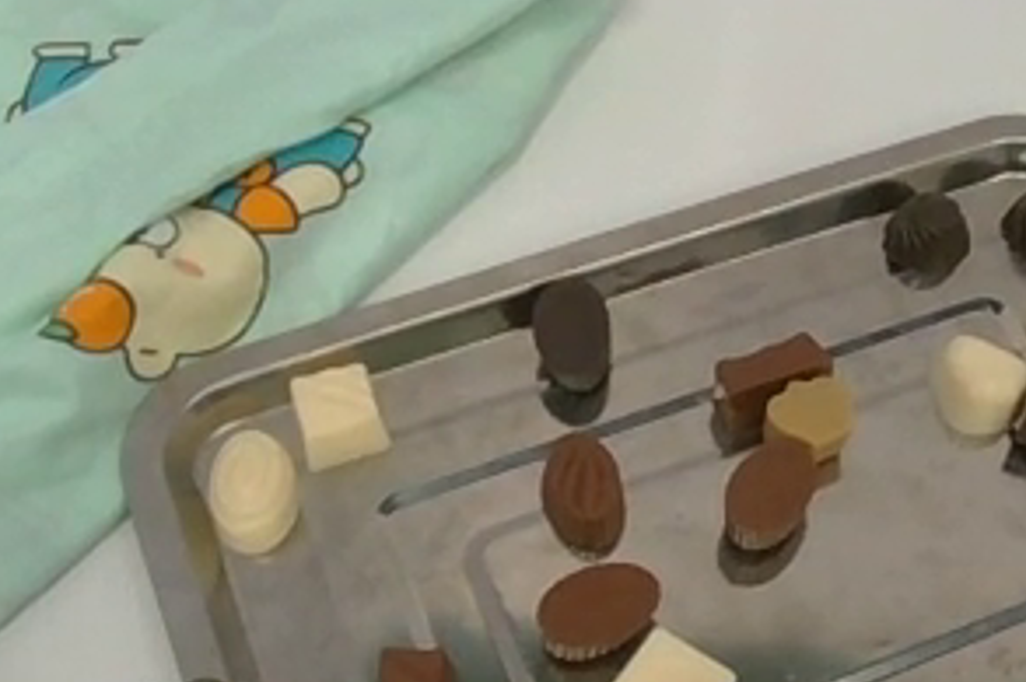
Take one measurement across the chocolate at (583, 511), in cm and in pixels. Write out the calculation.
Physical span ≈ 3.7 cm
Opposite edges: (583, 435), (583, 554)
Span in pixels = 554 - 435 = 119 px
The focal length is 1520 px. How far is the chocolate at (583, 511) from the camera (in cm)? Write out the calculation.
Distance from the camera = focal length * physical span / span in pixels = 1520 * 3.7 / 119 = 47.3 cm
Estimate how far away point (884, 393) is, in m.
0.490
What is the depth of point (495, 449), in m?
0.471
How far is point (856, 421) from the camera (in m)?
0.484
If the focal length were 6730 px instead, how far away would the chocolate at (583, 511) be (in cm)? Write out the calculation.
Distance from the camera = focal length * physical span / span in pixels = 6730 * 3.7 / 119 = 209.3 cm
